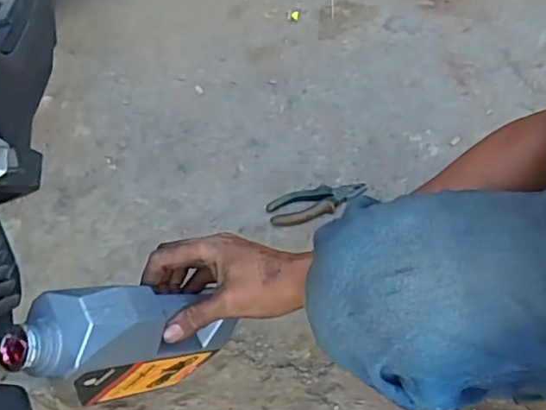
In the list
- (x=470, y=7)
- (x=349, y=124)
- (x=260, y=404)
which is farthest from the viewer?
(x=470, y=7)

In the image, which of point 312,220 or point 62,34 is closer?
point 312,220

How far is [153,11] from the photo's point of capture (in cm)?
121.6

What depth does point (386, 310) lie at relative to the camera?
0.282 m

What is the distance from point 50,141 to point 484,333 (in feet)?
3.013

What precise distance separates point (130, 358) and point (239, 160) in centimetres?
52.4

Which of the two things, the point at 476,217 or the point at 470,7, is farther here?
the point at 470,7

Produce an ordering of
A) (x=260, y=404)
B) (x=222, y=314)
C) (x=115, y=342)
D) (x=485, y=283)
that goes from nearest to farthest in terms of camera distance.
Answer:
(x=485, y=283), (x=115, y=342), (x=222, y=314), (x=260, y=404)

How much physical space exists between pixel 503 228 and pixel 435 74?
747 mm

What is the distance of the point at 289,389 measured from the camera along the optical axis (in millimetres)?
710

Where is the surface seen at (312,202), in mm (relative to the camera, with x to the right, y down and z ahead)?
(61, -4, 860)

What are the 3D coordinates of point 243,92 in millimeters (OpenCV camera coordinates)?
(-54, -208, 1045)

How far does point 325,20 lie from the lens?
1137 millimetres

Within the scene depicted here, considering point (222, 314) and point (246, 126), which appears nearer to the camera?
point (222, 314)

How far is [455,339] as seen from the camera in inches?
10.94

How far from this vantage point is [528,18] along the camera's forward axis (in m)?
1.013

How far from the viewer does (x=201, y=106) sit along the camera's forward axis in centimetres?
103.4

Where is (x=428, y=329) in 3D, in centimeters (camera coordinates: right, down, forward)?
(7.7, 6.2, 27.6)

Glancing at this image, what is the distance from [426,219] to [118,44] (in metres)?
0.988

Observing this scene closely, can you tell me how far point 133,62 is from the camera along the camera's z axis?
43.98 inches

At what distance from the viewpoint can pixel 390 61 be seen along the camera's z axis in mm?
1026

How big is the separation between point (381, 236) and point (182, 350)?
286 millimetres

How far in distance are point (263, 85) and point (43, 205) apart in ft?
1.422
